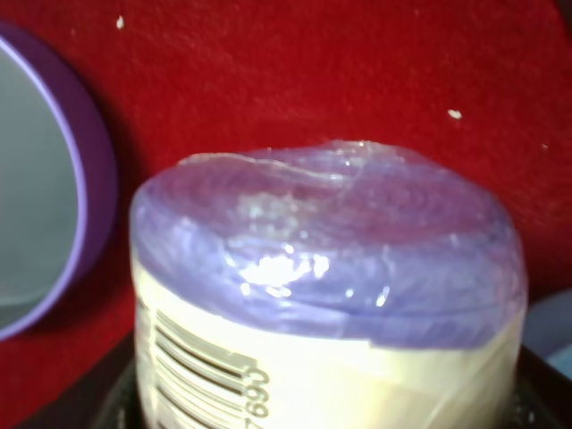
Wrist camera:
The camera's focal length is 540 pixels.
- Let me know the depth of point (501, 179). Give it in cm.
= 22.6
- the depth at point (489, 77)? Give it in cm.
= 21.6
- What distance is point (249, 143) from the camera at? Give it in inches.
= 9.2
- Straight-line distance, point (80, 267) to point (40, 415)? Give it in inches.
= 5.8
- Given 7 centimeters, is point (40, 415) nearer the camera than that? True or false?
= false
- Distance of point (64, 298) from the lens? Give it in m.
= 0.267
